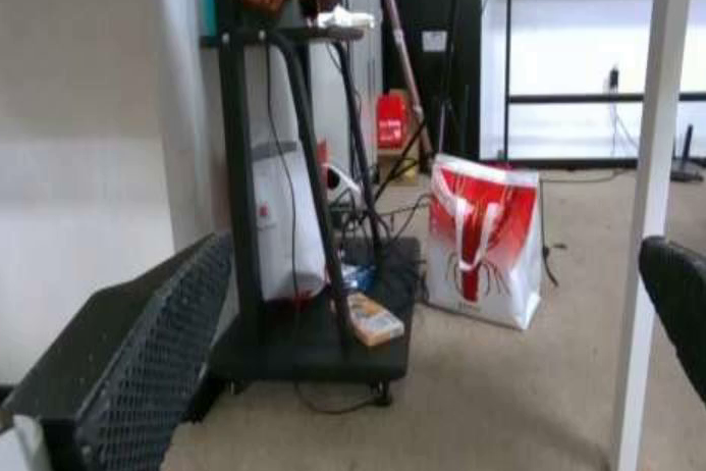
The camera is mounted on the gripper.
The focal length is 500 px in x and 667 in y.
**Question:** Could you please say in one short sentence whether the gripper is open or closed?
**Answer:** The gripper is open.

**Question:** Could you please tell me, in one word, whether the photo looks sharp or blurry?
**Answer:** Blurry

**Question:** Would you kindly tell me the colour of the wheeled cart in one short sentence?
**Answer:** The wheeled cart is black.

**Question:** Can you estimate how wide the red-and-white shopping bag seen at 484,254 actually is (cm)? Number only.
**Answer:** 31.1

